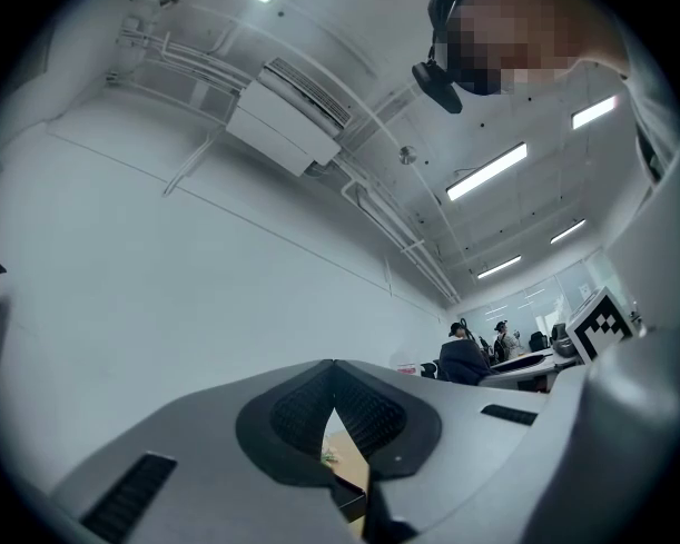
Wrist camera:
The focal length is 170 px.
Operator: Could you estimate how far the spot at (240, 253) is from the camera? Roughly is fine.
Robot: around 104 centimetres
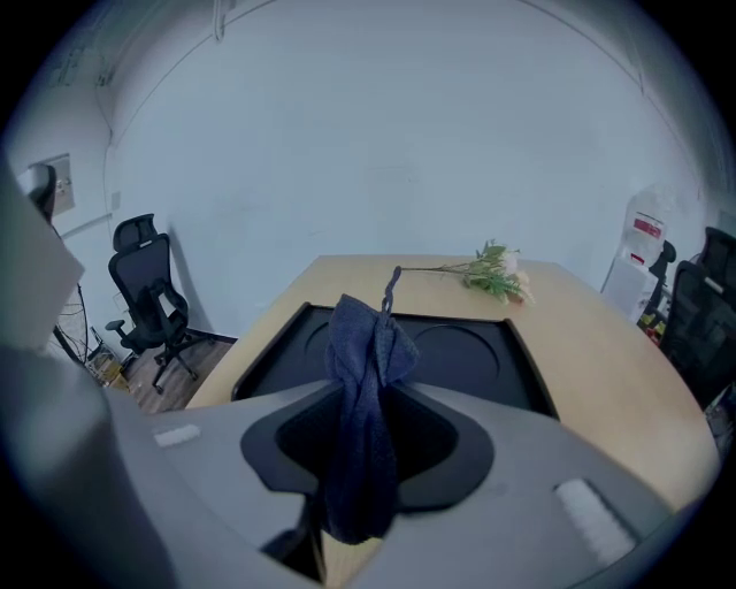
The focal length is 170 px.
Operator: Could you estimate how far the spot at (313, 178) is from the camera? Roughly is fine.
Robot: around 61 centimetres
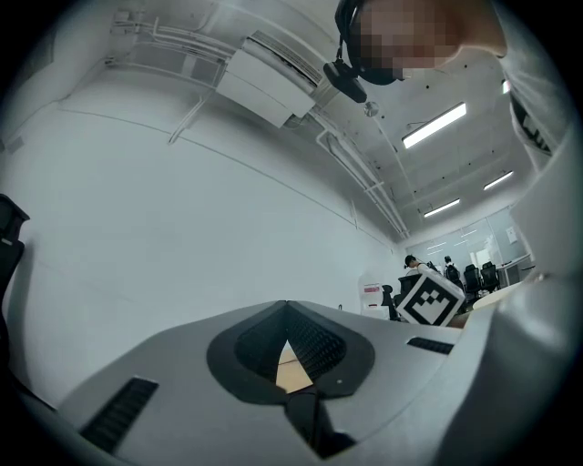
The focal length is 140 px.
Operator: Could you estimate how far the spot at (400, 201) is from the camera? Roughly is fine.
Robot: around 392 centimetres
